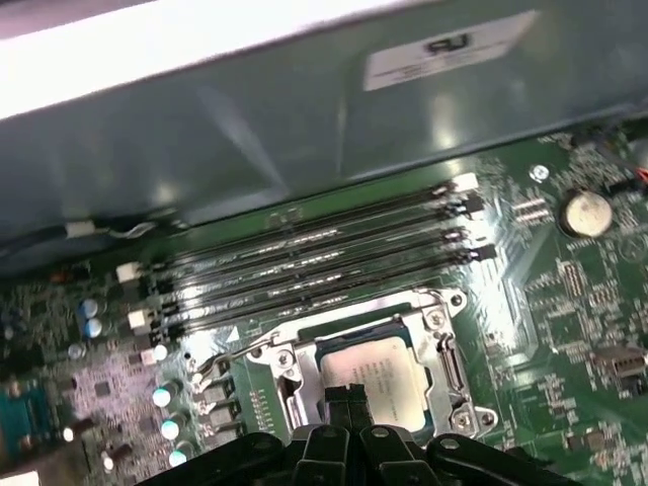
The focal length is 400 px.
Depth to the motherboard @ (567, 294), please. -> 18.3 centimeters
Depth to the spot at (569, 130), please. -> 18.3 centimeters
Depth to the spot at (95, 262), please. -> 18.7 centimeters
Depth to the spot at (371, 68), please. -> 7.4 centimeters
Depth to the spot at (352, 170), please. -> 16.7 centimeters
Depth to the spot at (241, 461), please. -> 9.7 centimeters
